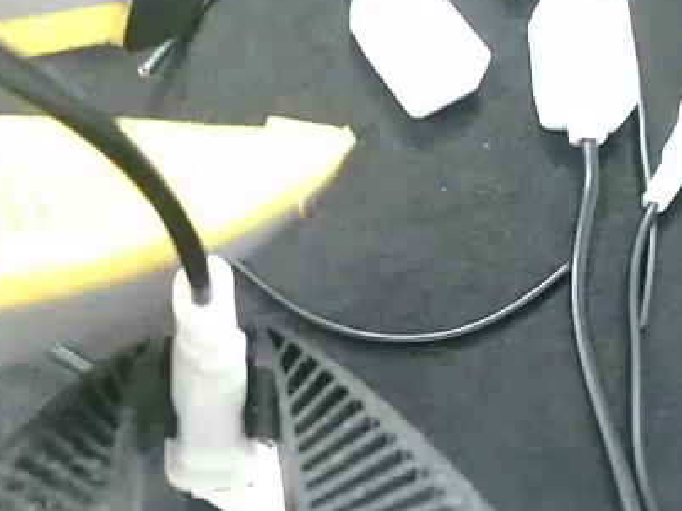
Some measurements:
Find the real distance, not the image one, between the white plug at (206, 419) and the surface at (353, 188).
A) 0.089 m B) 0.161 m
Answer: B
Which is nearer to the camera, would you say: the surface at (584, 169) or the white plug at (206, 419)?
A) the white plug at (206, 419) B) the surface at (584, 169)
Answer: A
Length of the straight line joining the surface at (188, 98) and the surface at (584, 169)?
A) 0.223 m B) 0.142 m
Answer: B
What's the depth to the surface at (188, 98)?
A) 0.422 m B) 0.279 m
Answer: B
How far is the surface at (353, 188) from me, looking through this camera?
A) 0.116 m B) 0.267 m C) 0.406 m D) 0.176 m
Answer: B
Is the surface at (75, 188) or the surface at (546, 29) the nearer one?
A) the surface at (75, 188) B) the surface at (546, 29)
Answer: A
